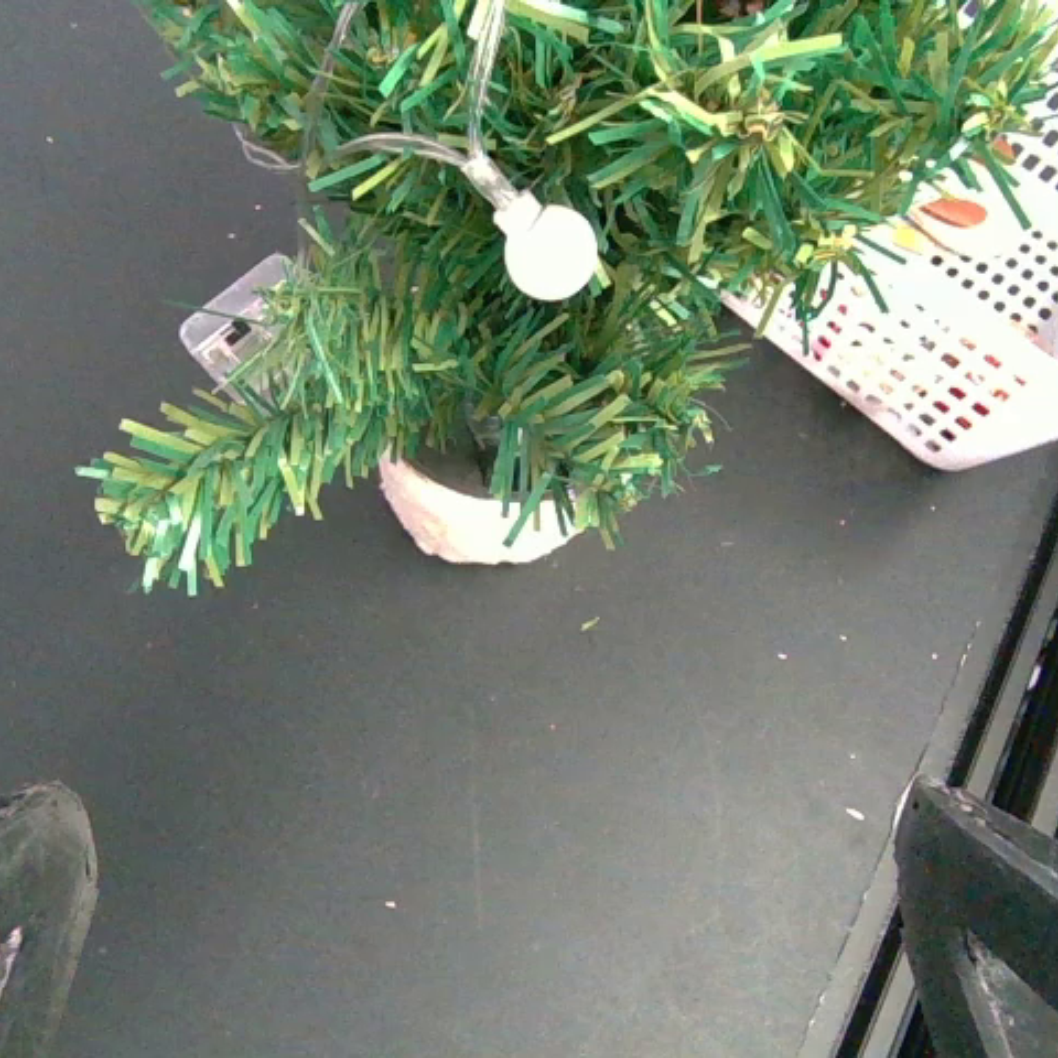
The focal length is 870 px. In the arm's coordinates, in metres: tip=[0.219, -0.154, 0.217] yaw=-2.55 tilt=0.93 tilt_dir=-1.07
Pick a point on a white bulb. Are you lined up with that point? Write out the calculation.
White bulb: at (552, 252)
Where the gripper would land if it went straight down: (422, 934)
Offset right in the image ≈ 0.009 m
Offset up in the image ≈ 0.094 m
Image right, in the arm's axes = (cos(yaw), sin(yaw)) = (cos(-2.55), sin(-2.55)) = (-0.830, -0.558)
Image up, in the arm's axes = (-sin(yaw), cos(yaw)) = (0.558, -0.830)
Move = offset right × image right + offset up × image up = 0.009 × (-0.830, -0.558) + 0.094 × (0.558, -0.830) = (0.045, -0.083) m
Goal = tip + move = (0.219, -0.154) + (0.045, -0.083) = (0.264, -0.237) m
Length of the move = √(0.045² + (-0.083)²) = 0.094 m
Lined up (within 0.02 m)? 0.094 ≥ 0.02, so no
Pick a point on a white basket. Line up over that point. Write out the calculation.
White basket: at (1023, 342)
Where the gripper would land if it went straight down: (422, 934)
Offset right in the image ≈ 0.184 m
Offset up in the image ≈ 0.174 m
Image right, in the arm's axes = (cos(yaw), sin(yaw)) = (cos(-2.55), sin(-2.55)) = (-0.830, -0.558)
Image up, in the arm's axes = (-sin(yaw), cos(yaw)) = (0.558, -0.830)
Move = offset right × image right + offset up × image up = 0.184 × (-0.830, -0.558) + 0.174 × (0.558, -0.830) = (-0.056, -0.247) m
Goal = tip + move = (0.219, -0.154) + (-0.056, -0.247) = (0.163, -0.401) m
Length of the move = √((-0.056)² + (-0.247)²) = 0.253 m
Lined up already (within 0.02 m)? 0.253 ≥ 0.02, so no
